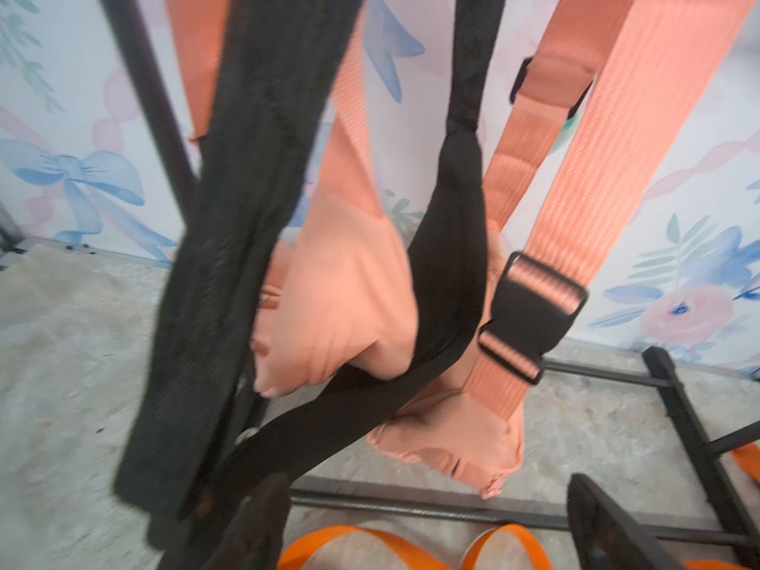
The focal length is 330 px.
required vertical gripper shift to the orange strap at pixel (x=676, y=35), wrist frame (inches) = up by 4.4
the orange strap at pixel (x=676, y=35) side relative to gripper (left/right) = right
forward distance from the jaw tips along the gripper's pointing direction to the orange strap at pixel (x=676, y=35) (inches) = 3.0
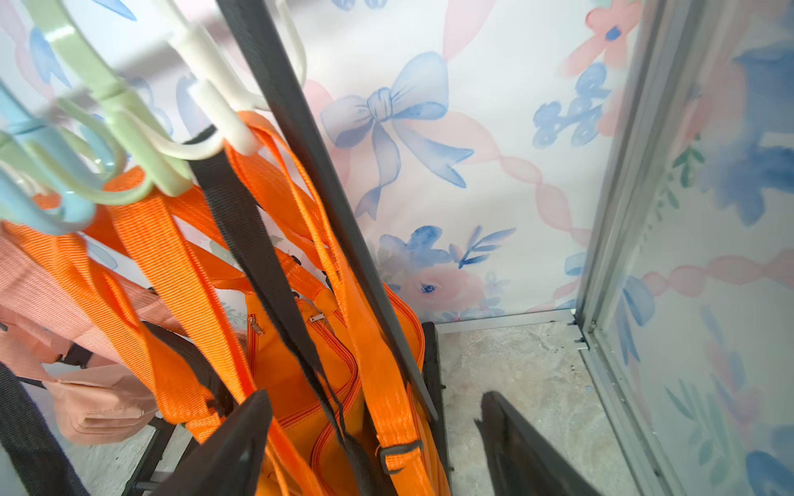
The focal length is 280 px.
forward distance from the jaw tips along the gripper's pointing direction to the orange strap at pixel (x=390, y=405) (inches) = 2.2
